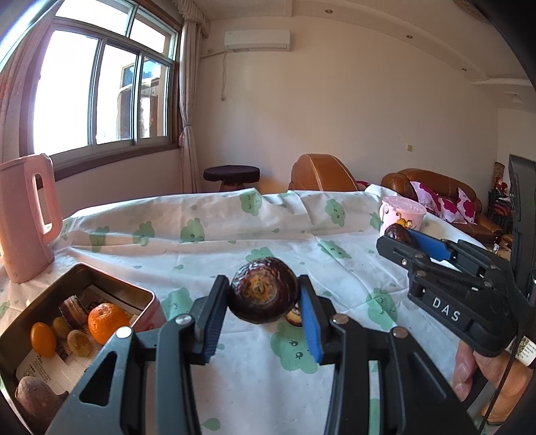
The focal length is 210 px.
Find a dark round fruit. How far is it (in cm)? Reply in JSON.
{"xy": [265, 290], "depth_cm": 10.5}
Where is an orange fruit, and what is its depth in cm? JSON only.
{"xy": [107, 318], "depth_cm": 13.6}
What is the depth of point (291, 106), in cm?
208.1
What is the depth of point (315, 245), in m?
0.351
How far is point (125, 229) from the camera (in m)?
0.320
